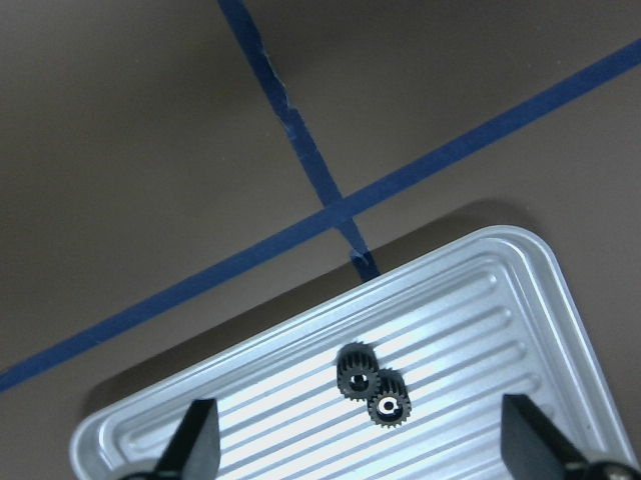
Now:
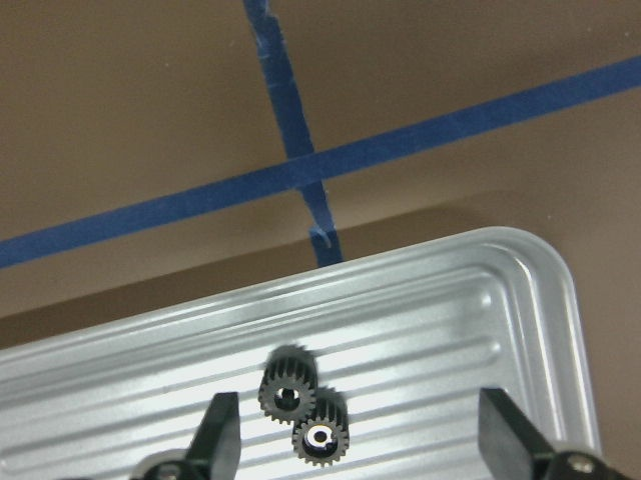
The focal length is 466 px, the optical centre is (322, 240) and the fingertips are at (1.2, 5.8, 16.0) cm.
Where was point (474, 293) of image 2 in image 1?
[483, 276]
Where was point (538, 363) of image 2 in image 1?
[542, 318]
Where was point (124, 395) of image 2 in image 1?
[236, 404]
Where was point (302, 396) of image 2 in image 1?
[370, 378]
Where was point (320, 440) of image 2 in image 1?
[389, 408]
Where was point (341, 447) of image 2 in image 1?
[405, 410]
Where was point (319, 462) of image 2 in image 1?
[392, 425]
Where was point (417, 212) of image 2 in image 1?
[427, 226]
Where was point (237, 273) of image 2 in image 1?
[303, 297]
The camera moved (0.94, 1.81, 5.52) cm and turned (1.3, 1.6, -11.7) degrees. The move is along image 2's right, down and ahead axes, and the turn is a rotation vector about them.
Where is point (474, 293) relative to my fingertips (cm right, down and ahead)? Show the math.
In image 1: (483, 276)
Lens distortion: small
With the camera's turn undone = (483, 276) rotated by (-1.3, -1.6, 11.7) degrees = (457, 317)
Parallax in y = 317 - 293 = 24 px
Pixels from centre = 317 - 240 = 77 px
Depth = (focal length * move down - pixels from centre * move ahead) / parallax = (466 * 1.81 - 77 * 5.52) / 24 = (843.46 - 425.04) / 24 = 418.42 / 24 = 17.4 cm
Right of the camera = (x - centre x) * depth / focal length = (474 - 322) * 17.4 / 466 = 5.7 cm
Down from the camera = (y - centre y) * depth / focal length = (293 - 240) * 17.4 / 466 = 2.0 cm
From the fingertips = (right, down, depth) - fingertips = (5.7, 2.0, 17.4) - (1.2, 5.8, 16.0) = (4.5, -3.8, 1.4) cm
If I closed now, would that point be between the fingertips? no
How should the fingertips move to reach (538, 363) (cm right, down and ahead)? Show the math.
In image 1: (542, 318)
Lens distortion: small
With the camera's turn undone = (542, 318) rotated by (-1.3, -1.6, 11.7) degrees = (506, 369)
Parallax in x = 506 - 538 = -32 px
Pixels from centre = 506 - 322 = 184 px
Depth = (focal length * move right - pixels from centre * move ahead) / parallax = (466 * 0.94 - 184 * 5.52) / (-32) = (438.04 - 1015.68) / (-32) = -577.64 / (-32) = 18.1 cm
Right of the camera = (x - centre x) * depth / focal length = (538 - 322) * 18.1 / 466 = 8.4 cm
Down from the camera = (y - centre y) * depth / focal length = (363 - 240) * 18.1 / 466 = 4.8 cm
From the fingertips = (right, down, depth) - fingertips = (8.4, 4.8, 18.1) - (1.2, 5.8, 16.0) = (7.2, -1.0, 2.1) cm
If I closed now, would that point be between the fingertips? no
